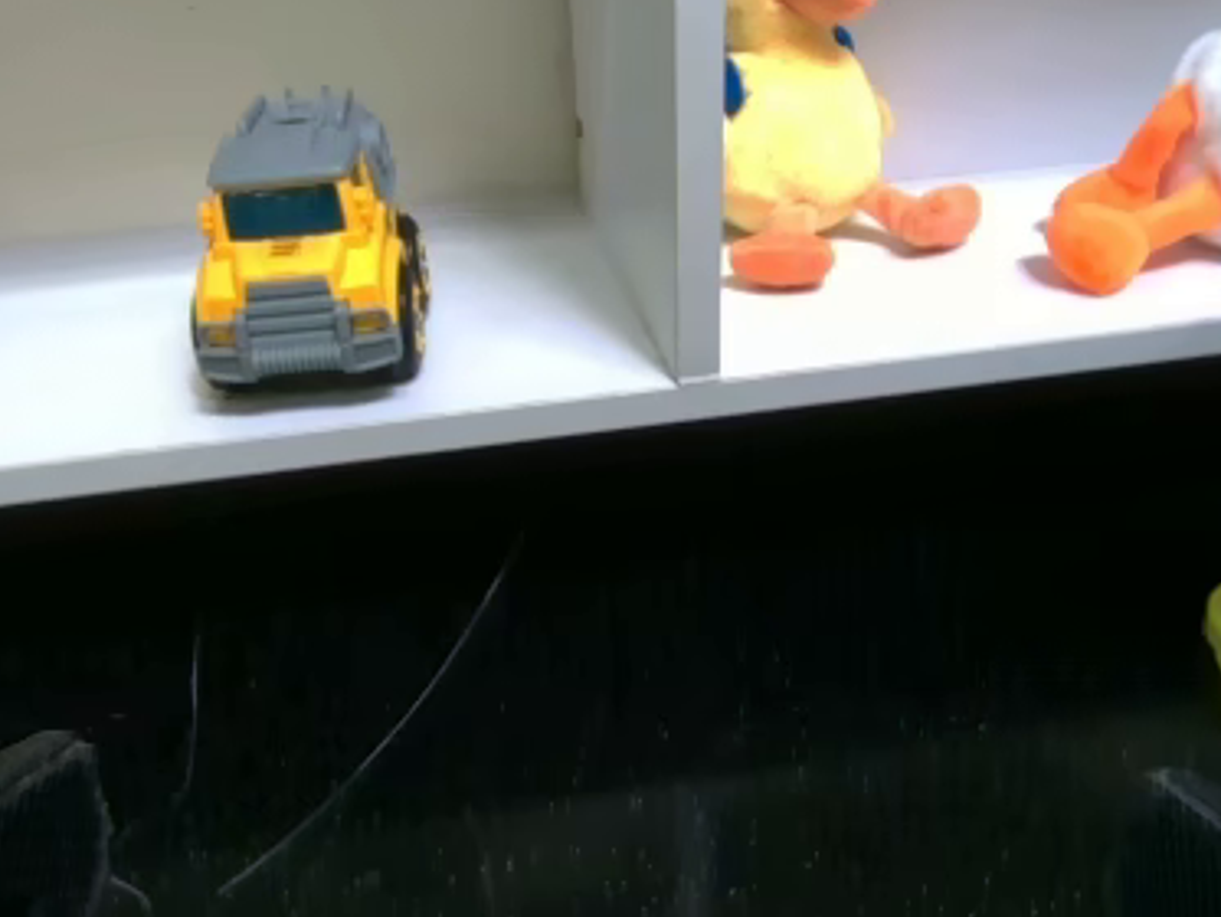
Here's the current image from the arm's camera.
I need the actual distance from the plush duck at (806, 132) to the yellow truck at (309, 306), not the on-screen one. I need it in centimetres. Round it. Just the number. 18
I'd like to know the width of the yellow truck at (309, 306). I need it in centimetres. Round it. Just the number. 6
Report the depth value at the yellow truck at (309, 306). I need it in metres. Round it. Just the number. 0.29
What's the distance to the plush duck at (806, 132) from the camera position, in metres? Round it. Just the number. 0.35
